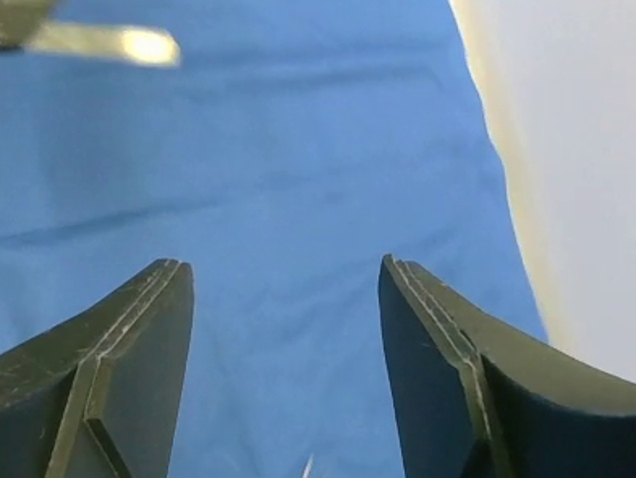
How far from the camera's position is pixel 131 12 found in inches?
17.97

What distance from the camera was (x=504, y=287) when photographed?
25.95 inches

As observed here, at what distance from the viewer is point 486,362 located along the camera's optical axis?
8.5 cm

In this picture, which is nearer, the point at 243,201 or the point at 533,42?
the point at 243,201

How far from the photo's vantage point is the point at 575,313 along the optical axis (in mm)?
673

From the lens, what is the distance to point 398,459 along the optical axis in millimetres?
539

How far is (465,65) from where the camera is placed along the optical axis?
68.9 cm

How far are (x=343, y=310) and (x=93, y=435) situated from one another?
454 millimetres

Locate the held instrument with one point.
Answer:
(80, 39)

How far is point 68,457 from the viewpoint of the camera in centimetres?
7.2

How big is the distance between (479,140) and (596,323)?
0.22 metres

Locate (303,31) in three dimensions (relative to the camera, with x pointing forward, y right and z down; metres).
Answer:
(0.556, -0.013, -0.185)

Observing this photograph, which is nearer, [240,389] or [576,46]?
[240,389]

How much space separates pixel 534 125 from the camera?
2.193 feet

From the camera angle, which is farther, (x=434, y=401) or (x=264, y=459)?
(x=264, y=459)

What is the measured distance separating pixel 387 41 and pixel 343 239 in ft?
0.70

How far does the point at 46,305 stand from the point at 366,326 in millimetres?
260

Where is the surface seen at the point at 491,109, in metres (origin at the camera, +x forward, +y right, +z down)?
(0.700, 0.190, -0.143)
